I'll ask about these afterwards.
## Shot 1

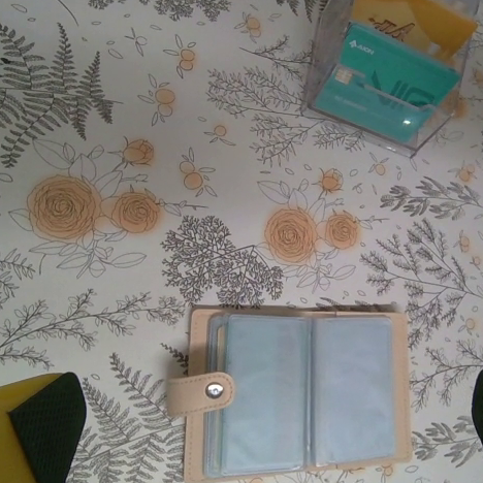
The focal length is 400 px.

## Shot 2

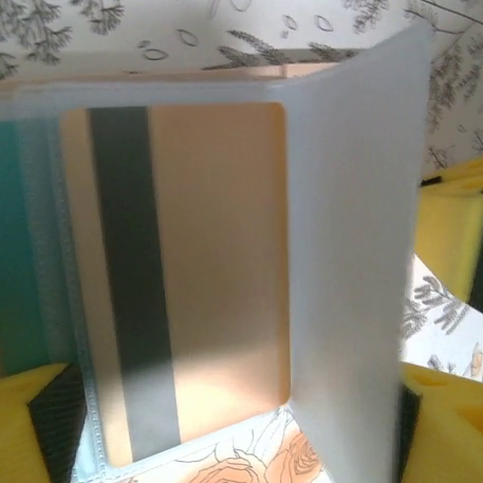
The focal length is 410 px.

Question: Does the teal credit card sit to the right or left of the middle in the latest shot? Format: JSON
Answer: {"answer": "left"}

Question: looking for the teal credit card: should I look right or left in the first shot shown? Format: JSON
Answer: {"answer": "right"}

